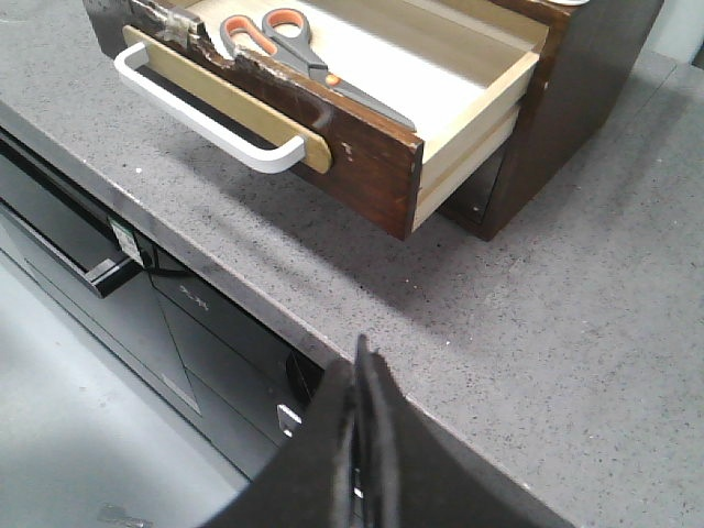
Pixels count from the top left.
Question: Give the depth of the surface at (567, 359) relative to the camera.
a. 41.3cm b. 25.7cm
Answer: a

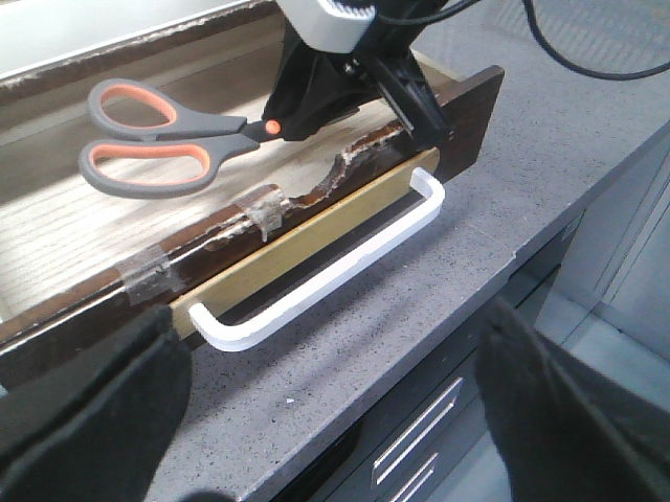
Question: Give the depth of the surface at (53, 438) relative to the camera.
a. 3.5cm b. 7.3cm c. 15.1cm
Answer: b

